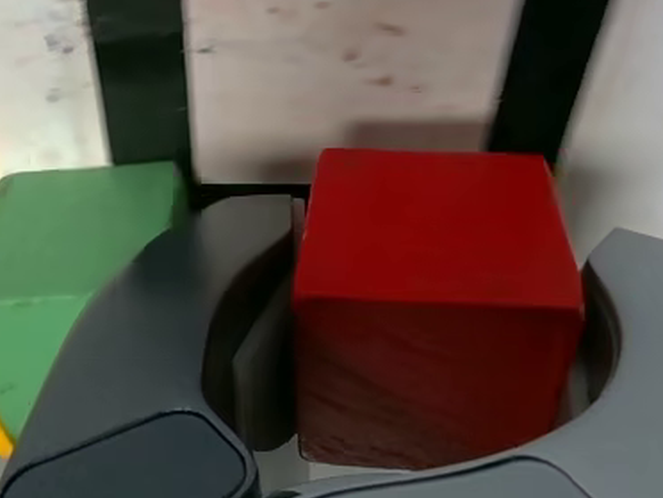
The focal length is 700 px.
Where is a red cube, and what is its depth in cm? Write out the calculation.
Pixel: (437, 302)
Edge pixels: (292, 306), (583, 314)
Apparent span = √((583 - 292)² + (314 - 306)²) = 291 px
Actual span ≈ 3.8 cm
Distance = focal length · actual span / apparent span = 700 · 3.8 / 291 = 9.1 cm
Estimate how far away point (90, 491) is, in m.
0.07
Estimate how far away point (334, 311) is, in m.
0.10
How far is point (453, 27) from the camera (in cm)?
12.9
